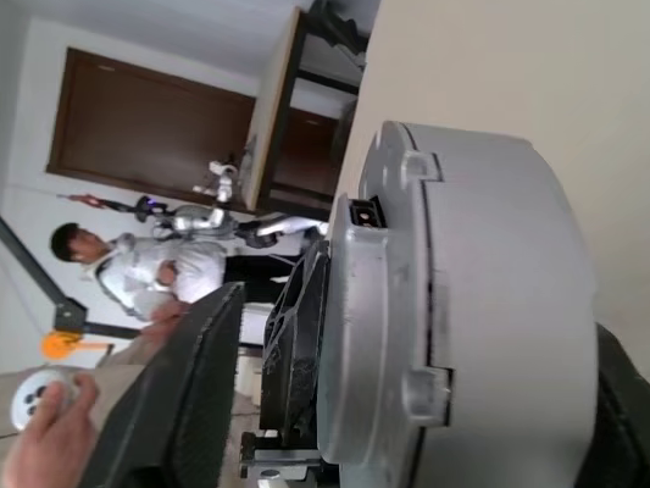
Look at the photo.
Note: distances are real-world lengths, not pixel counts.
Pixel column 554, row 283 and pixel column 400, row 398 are 2.7 centimeters apart.
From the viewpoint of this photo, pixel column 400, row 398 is 6.7 centimeters away.
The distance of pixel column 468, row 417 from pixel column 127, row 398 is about 5.0 centimeters.
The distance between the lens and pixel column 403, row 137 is 8.2 centimeters.
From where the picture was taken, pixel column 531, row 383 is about 6.4 centimeters away.
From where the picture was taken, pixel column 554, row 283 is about 6.8 centimeters away.
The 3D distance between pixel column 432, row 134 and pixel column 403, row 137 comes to 0.6 centimeters.
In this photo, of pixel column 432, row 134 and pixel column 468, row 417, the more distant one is pixel column 432, row 134.
